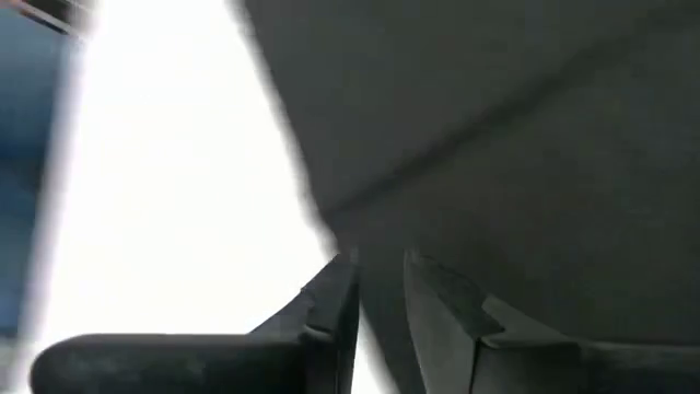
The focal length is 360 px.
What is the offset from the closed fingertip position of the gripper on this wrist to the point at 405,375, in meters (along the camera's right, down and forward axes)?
(0.008, 0.042, 0.011)

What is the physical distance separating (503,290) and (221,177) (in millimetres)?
132

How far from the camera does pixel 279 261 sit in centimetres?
15.0

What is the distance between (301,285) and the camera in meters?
0.14

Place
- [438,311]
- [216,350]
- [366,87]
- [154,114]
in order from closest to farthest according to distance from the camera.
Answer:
[216,350], [438,311], [366,87], [154,114]

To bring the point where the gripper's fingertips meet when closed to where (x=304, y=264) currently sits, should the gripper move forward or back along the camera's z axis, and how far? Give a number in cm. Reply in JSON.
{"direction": "forward", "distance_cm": 3.5}

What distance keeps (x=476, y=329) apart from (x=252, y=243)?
117 millimetres

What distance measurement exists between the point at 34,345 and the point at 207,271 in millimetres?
149

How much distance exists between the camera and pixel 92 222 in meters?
0.21

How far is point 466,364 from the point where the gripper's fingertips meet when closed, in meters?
0.05

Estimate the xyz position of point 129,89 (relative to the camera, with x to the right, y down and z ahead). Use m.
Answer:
(-0.137, -0.068, 0.217)

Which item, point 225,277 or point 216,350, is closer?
point 216,350

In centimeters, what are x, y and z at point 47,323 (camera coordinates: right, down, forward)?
(-18.8, 7.7, 21.6)

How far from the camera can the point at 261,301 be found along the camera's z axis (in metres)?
0.15

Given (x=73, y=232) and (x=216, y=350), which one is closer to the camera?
(x=216, y=350)

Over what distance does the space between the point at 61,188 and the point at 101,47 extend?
3.92 inches

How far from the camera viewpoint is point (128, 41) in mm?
226

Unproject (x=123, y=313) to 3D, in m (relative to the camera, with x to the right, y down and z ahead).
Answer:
(-0.122, 0.061, 0.187)

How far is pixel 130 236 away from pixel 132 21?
141 mm

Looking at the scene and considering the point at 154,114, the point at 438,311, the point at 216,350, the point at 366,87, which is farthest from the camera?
the point at 154,114

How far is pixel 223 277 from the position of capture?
0.16m

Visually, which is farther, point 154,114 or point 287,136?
point 154,114

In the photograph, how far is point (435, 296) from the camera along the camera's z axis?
7.8cm

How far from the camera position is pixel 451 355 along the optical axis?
0.07 metres

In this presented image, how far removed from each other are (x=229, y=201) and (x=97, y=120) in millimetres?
133

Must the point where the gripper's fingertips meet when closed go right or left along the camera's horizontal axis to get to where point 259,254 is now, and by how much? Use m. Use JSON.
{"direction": "left", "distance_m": 0.051}

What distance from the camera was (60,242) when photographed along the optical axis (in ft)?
0.73
